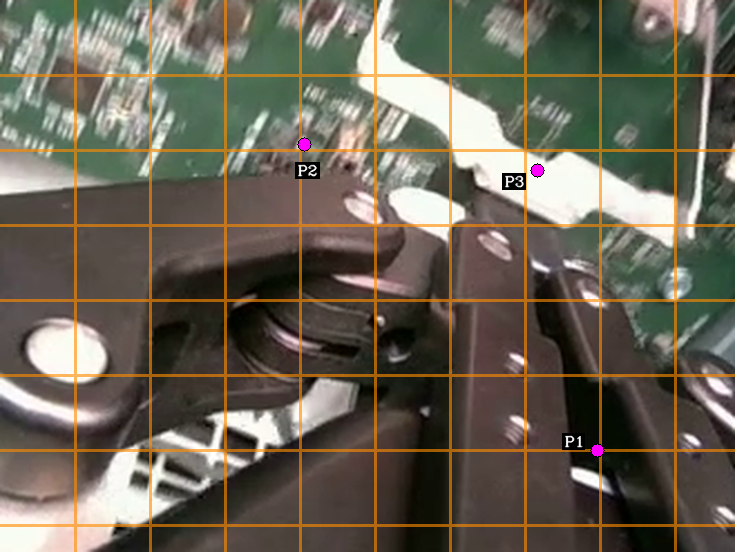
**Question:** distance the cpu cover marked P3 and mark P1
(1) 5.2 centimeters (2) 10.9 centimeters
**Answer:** 2

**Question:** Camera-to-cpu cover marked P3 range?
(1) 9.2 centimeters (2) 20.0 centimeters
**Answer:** 2

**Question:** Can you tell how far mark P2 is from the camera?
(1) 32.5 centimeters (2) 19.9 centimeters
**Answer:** 2

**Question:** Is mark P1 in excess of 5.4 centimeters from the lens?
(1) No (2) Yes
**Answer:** 2

